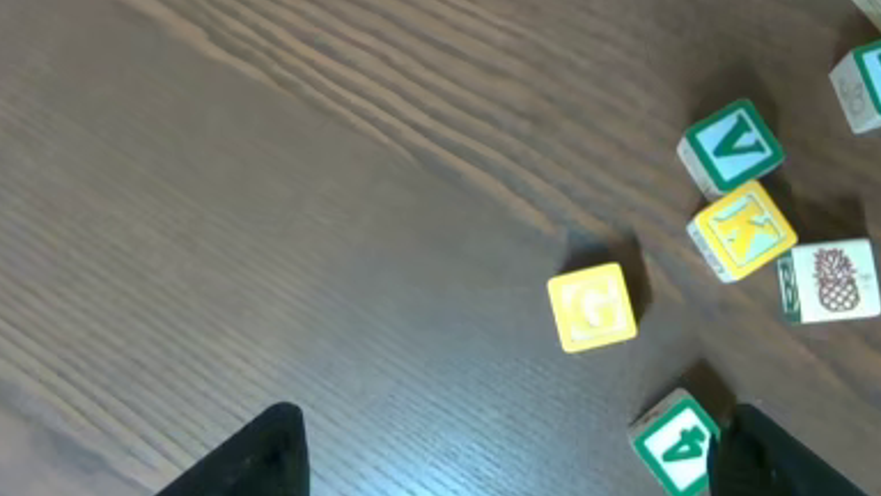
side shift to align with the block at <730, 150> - Right by 0.092 m.
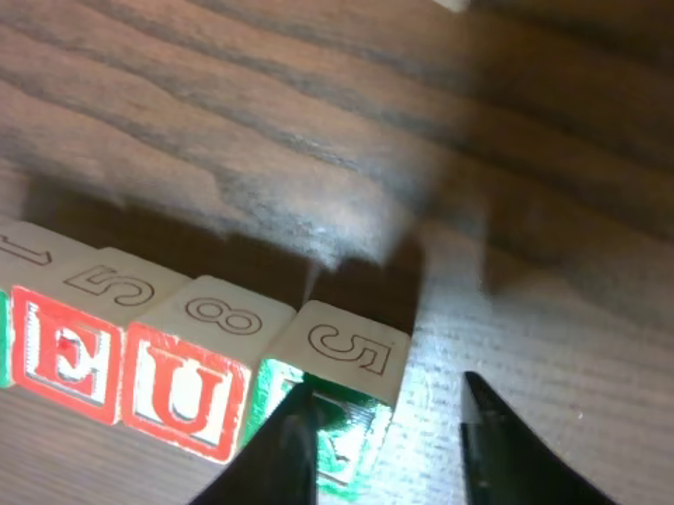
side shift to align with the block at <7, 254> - Left by 0.095 m.
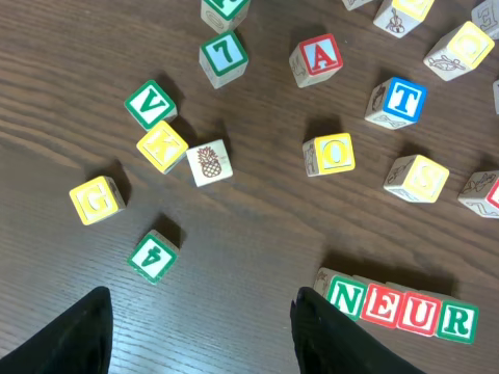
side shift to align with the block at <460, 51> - Right by 0.211 m.
